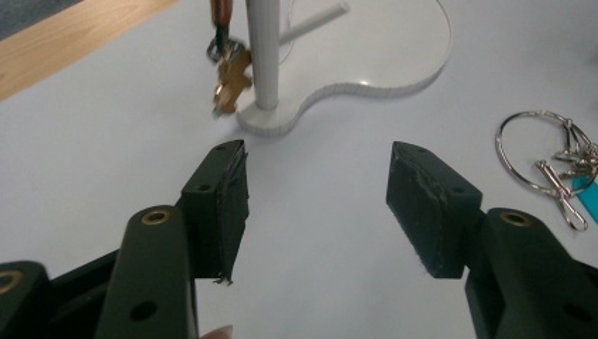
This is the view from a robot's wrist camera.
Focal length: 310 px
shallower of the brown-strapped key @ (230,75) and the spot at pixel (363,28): the brown-strapped key @ (230,75)
